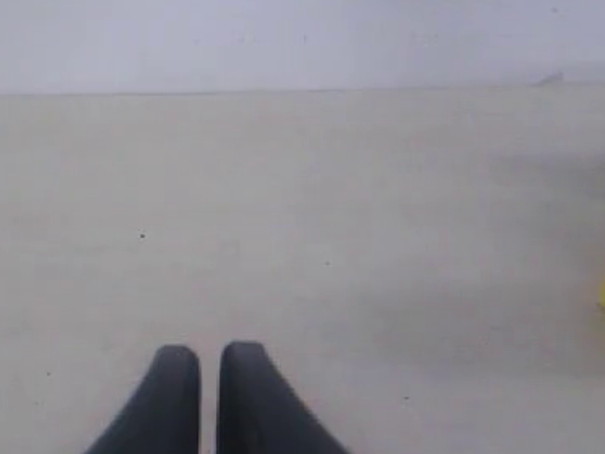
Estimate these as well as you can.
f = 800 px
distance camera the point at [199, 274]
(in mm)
453 millimeters
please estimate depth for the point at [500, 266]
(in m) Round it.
0.48 meters
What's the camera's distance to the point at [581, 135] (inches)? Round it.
25 inches
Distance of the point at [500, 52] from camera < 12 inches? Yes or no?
No
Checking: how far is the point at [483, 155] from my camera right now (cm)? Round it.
60 centimeters
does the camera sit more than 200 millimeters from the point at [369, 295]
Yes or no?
Yes
